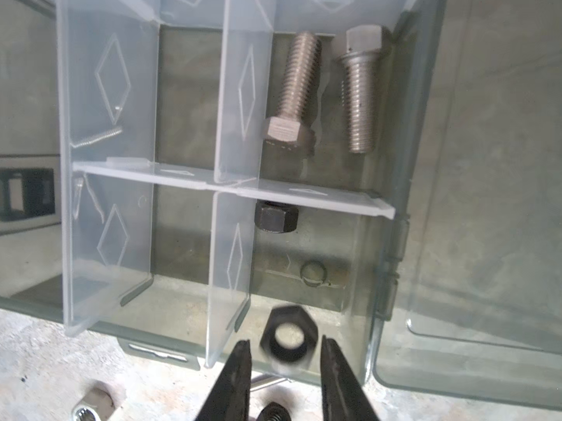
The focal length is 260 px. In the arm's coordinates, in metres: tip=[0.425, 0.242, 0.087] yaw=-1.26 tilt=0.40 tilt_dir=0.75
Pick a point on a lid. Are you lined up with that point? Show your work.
Lid: at (531, 157)
Spot straight below the gripper: (301, 281)
Offset right in the image ≈ 0.114 m
Offset up in the image ≈ 0.068 m
Image right, in the arm's axes = (cos(yaw), sin(yaw)) = (cos(-1.26), sin(-1.26)) = (0.306, -0.952)
Image up, in the arm's axes = (-sin(yaw), cos(yaw)) = (0.952, 0.306)
Move = offset right × image right + offset up × image up = 0.114 × (0.306, -0.952) + 0.068 × (0.952, 0.306) = (0.100, -0.088) m
Goal = tip + move = (0.425, 0.242) + (0.100, -0.088) = (0.525, 0.154) m
Length of the move = √(0.100² + (-0.088)²) = 0.133 m
Lined up (within 0.02 m)? 0.133 ≥ 0.02, so no
